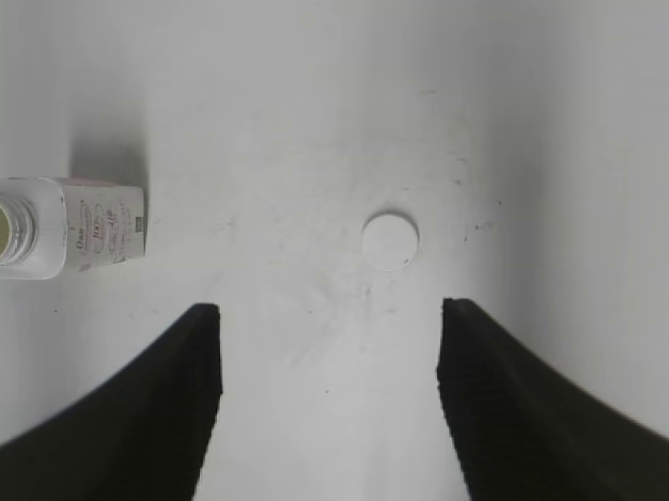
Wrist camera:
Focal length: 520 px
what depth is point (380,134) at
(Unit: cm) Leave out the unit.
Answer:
35.2
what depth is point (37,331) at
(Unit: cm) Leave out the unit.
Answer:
40.6
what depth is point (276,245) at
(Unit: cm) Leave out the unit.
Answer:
37.2
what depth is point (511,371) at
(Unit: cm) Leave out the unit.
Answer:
8.8
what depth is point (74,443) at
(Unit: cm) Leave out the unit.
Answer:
6.9
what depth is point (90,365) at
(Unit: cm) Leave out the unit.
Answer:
40.4
